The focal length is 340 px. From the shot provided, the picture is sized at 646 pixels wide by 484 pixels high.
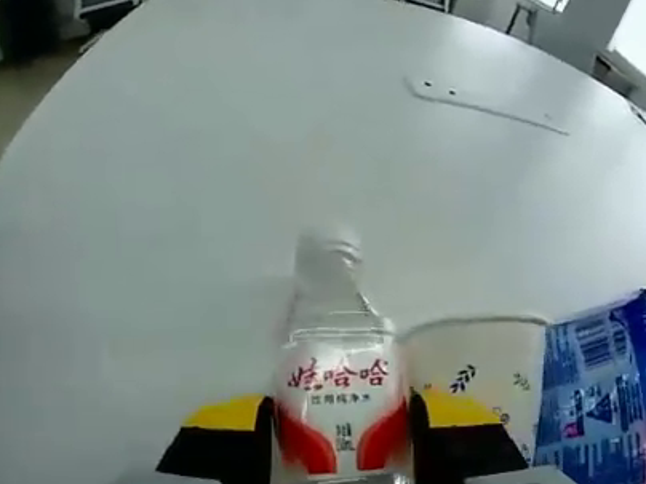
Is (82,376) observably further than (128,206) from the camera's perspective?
No

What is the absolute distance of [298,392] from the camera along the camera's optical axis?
0.322 ft

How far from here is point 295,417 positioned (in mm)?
95

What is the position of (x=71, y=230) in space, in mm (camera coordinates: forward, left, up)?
(180, 169, 9)

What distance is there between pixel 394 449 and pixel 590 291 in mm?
241

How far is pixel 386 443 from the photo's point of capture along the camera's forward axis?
9.2cm

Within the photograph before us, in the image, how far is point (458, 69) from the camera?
44.3 cm

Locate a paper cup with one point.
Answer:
(480, 366)

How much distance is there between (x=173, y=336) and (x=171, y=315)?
1.2 cm

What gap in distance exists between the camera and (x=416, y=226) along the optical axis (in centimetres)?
22.6

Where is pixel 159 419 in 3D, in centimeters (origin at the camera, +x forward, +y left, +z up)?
(12.9, 7.9, -8.2)

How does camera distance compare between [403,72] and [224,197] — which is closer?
[224,197]

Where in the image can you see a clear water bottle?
(336, 420)

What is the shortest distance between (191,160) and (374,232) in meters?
0.143

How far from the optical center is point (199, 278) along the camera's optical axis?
178 millimetres

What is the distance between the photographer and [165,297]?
0.549 feet

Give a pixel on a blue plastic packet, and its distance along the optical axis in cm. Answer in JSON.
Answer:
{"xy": [613, 404], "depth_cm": 9.2}

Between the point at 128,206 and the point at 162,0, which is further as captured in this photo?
the point at 162,0

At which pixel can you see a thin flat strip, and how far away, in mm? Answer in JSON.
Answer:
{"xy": [485, 106], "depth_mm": 376}

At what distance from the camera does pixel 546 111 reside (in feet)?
1.432
